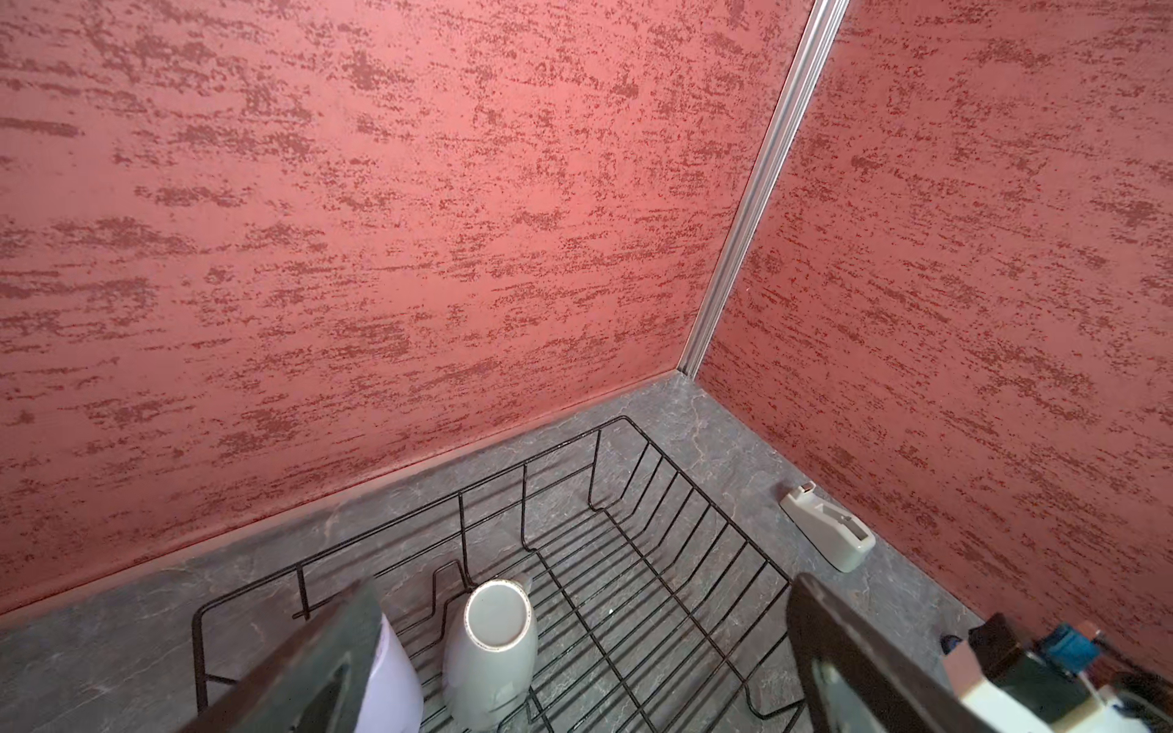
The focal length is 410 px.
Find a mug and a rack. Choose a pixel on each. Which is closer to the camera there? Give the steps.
Mug: pixel (490, 650), depth ≈ 30.3 cm
Rack: pixel (657, 591), depth ≈ 50.7 cm
Comparison: 30.3 < 50.7
Closer: mug
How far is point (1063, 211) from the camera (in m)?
0.486
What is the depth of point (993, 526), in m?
0.594
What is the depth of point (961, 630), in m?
0.551
